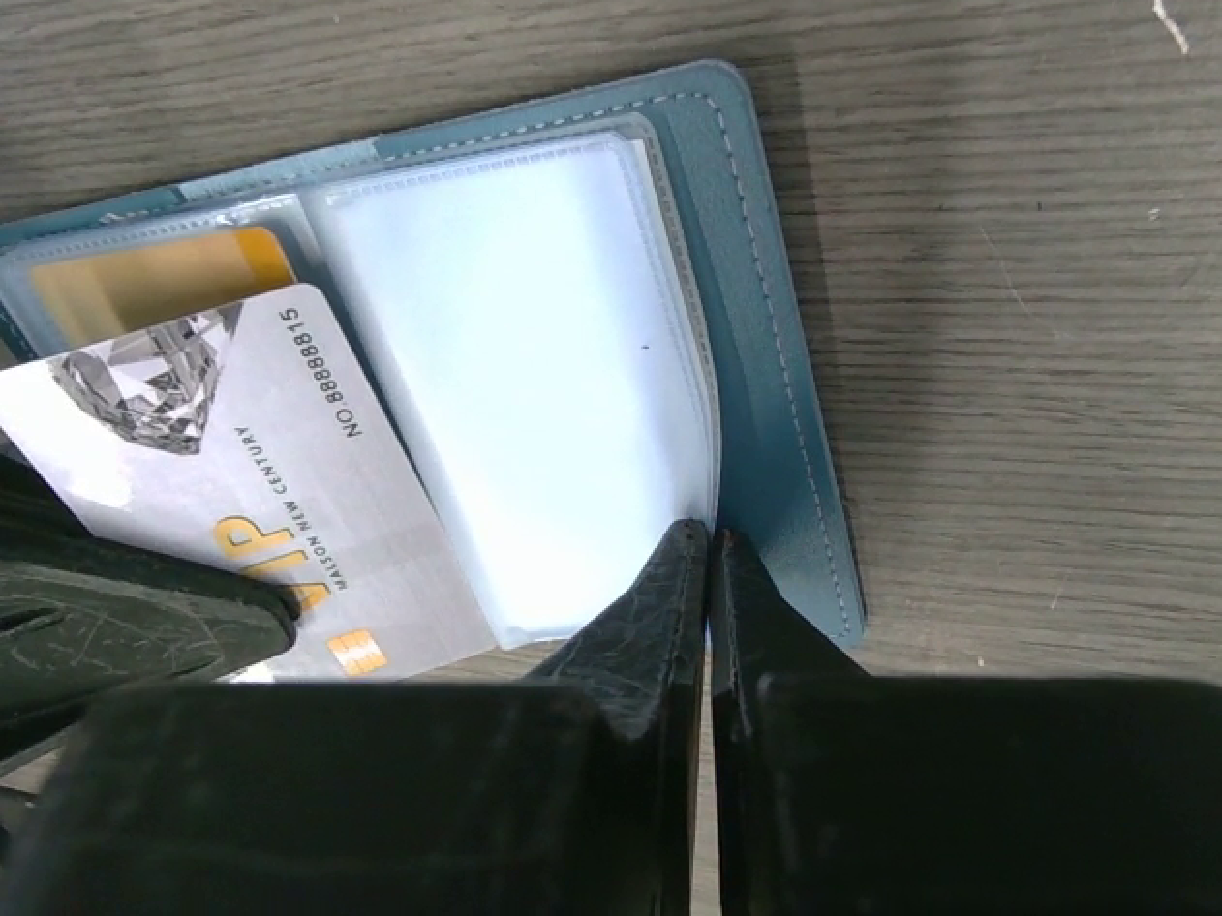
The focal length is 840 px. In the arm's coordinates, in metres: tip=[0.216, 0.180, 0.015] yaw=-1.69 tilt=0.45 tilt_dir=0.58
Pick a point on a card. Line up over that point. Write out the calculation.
Card: at (198, 427)
Spot straight below the gripper: (719, 528)
Offset right in the image ≈ -0.082 m
Offset up in the image ≈ 0.022 m
Image right, in the arm's axes = (cos(yaw), sin(yaw)) = (cos(-1.69), sin(-1.69)) = (-0.119, -0.993)
Image up, in the arm's axes = (-sin(yaw), cos(yaw)) = (0.993, -0.119)
Move = offset right × image right + offset up × image up = -0.082 × (-0.119, -0.993) + 0.022 × (0.993, -0.119) = (0.032, 0.079) m
New position = tip + move = (0.216, 0.180) + (0.032, 0.079) = (0.248, 0.259) m
Distance to move = √(0.032² + 0.079²) = 0.085 m
Lined up to begin with (within 0.02 m)? 0.085 ≥ 0.02, so no
